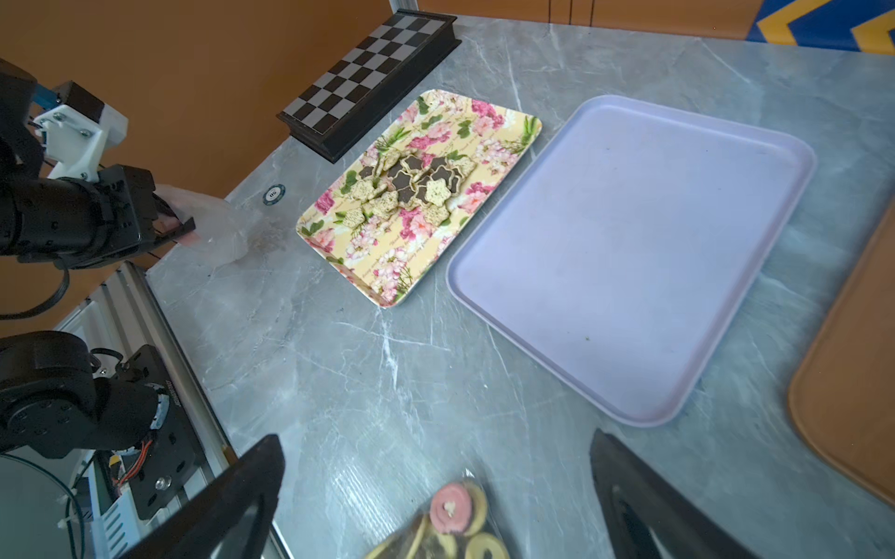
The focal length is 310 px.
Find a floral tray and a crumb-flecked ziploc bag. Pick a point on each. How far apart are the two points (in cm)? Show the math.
Floral tray: at (383, 243), depth ~ 38.6 cm
Crumb-flecked ziploc bag: at (452, 528), depth ~ 21.3 cm
Gap across the image ~ 21.1 cm
Depth gap = 38.6 - 21.3 = 17.3 cm
Total distance = sqrt(gap across the image**2 + depth gap**2) = sqrt(21.1**2 + 17.3**2) = 27.3 cm
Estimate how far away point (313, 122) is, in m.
0.50
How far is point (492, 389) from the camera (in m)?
0.28
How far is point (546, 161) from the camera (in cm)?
37.4
